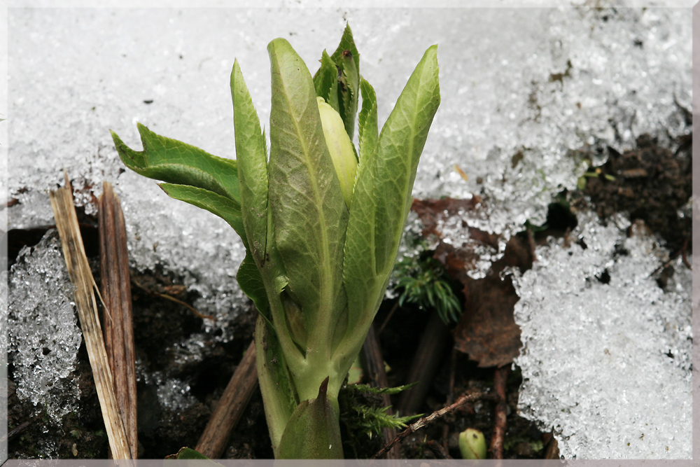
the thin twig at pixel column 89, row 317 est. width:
0.4 cm
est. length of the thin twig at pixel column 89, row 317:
7.6 cm
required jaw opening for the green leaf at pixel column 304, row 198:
1.6 cm
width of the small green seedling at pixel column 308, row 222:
6.5 cm
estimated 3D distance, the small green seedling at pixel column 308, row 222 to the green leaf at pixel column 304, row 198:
0.6 cm
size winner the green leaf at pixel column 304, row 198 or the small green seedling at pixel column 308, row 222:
the small green seedling
